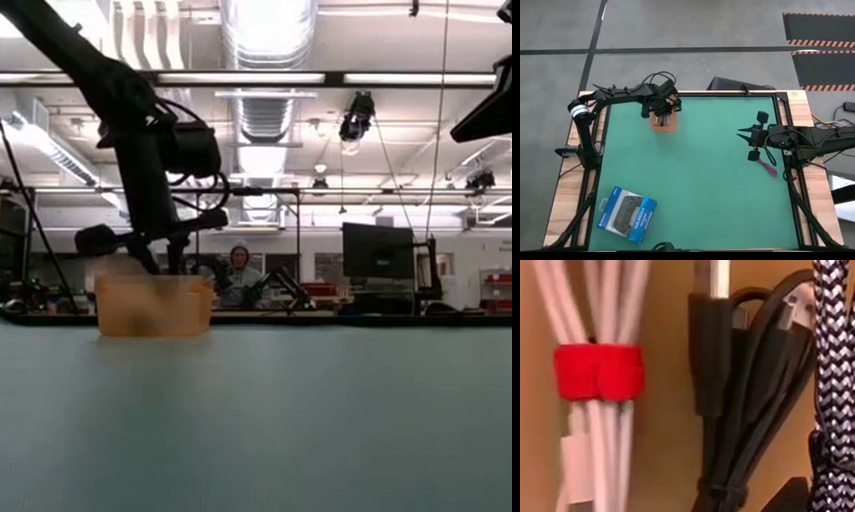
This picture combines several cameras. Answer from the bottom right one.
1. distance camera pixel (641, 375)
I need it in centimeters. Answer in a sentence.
The range from the camera to pixel (641, 375) is 12.9 cm.
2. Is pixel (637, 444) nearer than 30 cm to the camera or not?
yes
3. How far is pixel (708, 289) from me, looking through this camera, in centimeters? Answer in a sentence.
Pixel (708, 289) lies at roughly 11.8 cm from the camera.
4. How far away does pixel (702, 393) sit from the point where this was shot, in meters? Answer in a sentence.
Looking through the camera, pixel (702, 393) is about 0.124 m away.
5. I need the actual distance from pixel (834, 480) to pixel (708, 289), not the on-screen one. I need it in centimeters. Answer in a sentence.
Measured point to point, pixel (834, 480) and pixel (708, 289) are 6.3 cm apart.
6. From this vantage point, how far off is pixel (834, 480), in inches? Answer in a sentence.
Pixel (834, 480) has a depth from the camera of 3.1 in.
